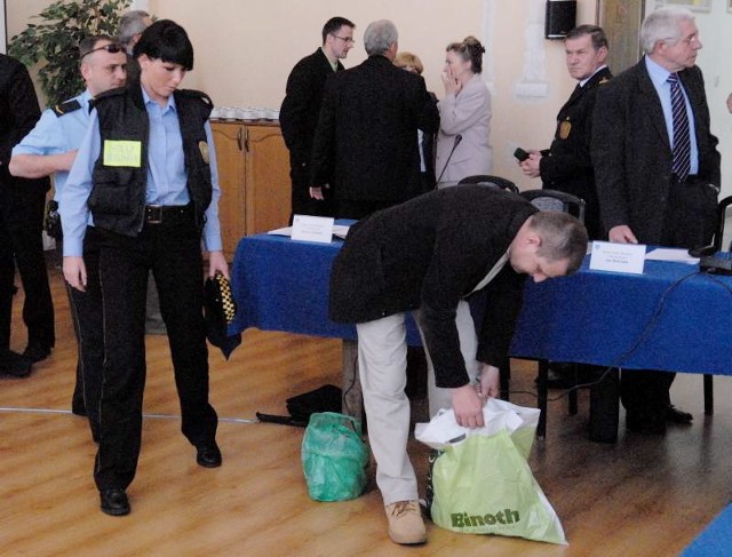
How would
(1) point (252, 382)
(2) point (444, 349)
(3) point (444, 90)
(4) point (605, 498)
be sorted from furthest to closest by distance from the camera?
(3) point (444, 90), (1) point (252, 382), (4) point (605, 498), (2) point (444, 349)

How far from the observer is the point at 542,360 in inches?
171

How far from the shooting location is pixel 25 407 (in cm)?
486

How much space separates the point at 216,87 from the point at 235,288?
14.5ft

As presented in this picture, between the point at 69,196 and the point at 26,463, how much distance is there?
1.08 m

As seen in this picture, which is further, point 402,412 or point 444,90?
point 444,90

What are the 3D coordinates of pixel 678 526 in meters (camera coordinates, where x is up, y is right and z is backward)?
(-0.76, 0.96, -3.68)

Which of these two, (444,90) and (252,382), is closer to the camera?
(252,382)

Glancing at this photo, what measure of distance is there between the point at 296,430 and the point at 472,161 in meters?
2.21

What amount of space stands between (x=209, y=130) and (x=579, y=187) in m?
1.77

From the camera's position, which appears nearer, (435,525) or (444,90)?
(435,525)

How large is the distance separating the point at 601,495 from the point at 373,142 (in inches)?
93.0

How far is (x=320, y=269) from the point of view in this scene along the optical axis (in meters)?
4.21

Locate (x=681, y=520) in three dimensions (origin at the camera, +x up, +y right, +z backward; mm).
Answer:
(-752, 977, -3730)

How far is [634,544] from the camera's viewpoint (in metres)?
3.54

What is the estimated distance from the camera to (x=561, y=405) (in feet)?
16.3

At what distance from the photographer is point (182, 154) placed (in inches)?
147

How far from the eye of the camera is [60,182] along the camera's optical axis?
4.34 meters

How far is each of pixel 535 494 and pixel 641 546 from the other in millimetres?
347

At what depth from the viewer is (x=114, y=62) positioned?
418 centimetres

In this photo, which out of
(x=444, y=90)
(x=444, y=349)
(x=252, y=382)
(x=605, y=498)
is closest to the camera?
(x=444, y=349)

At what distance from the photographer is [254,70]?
8320mm

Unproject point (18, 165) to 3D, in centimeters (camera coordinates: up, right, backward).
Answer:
(41, -124, -431)
